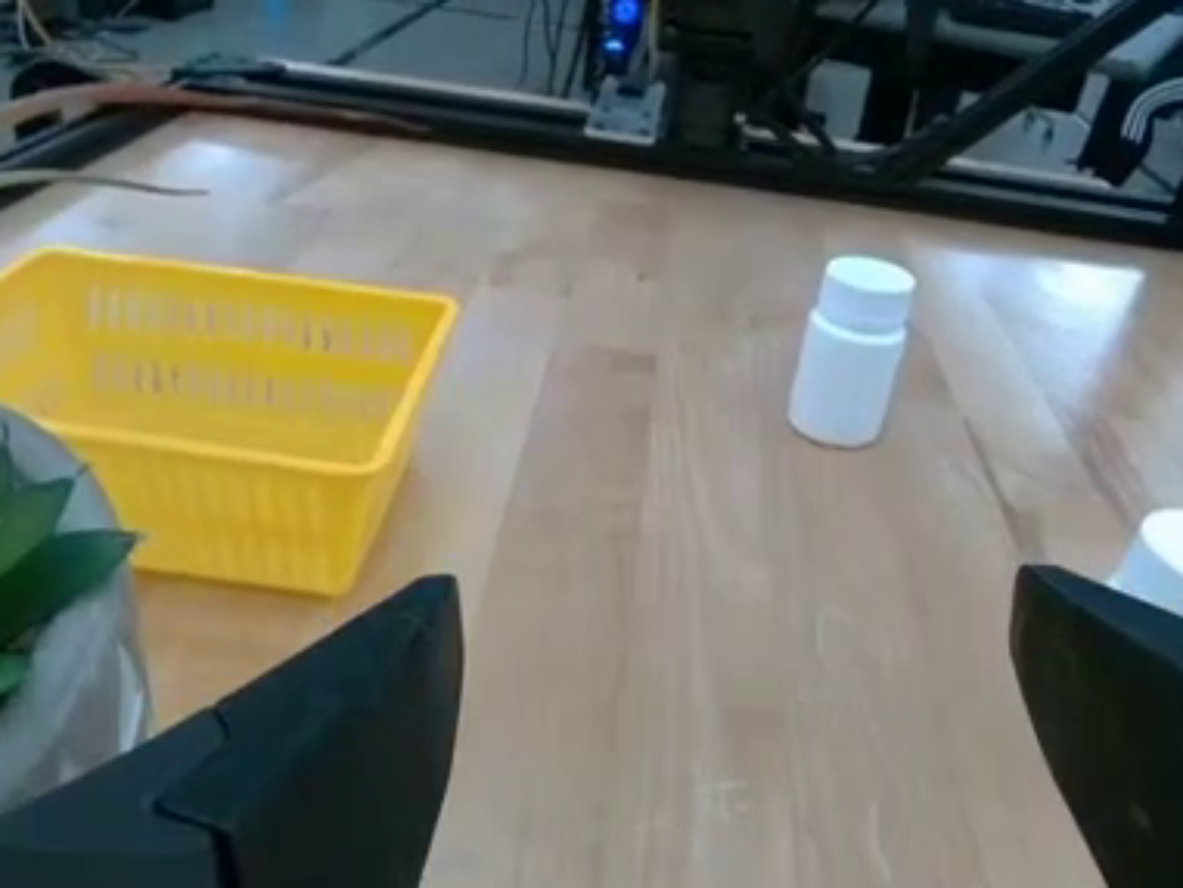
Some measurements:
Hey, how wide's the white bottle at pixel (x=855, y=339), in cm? Around 3.8 cm.
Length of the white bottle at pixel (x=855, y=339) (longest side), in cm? Around 7.7 cm.
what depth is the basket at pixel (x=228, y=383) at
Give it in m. Around 0.368 m.
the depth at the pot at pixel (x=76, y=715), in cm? Around 10.9 cm.
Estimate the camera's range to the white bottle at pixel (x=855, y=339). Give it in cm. Around 39.3 cm.
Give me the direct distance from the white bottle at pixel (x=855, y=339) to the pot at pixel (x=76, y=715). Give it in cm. Around 32.6 cm.
